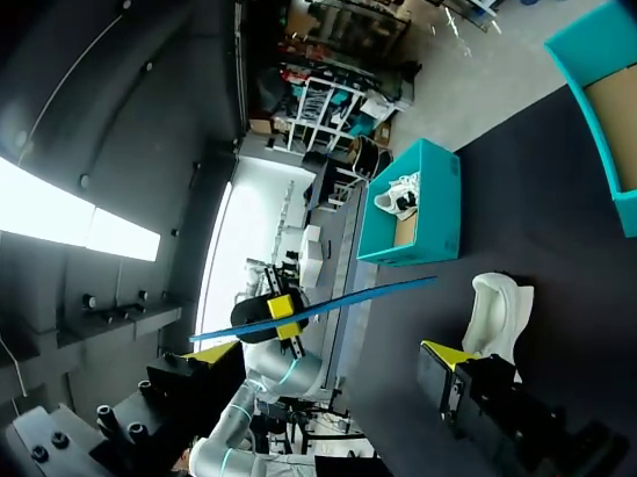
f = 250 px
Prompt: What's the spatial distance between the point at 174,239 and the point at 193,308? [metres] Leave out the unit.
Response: 1.47

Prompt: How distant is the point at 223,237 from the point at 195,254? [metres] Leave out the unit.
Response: 0.70

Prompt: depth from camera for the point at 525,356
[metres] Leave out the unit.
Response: 0.26

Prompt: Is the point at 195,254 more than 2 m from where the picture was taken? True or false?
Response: True.

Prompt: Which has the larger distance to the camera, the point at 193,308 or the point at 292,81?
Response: point at 193,308

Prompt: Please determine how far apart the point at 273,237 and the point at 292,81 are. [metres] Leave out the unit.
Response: 2.96

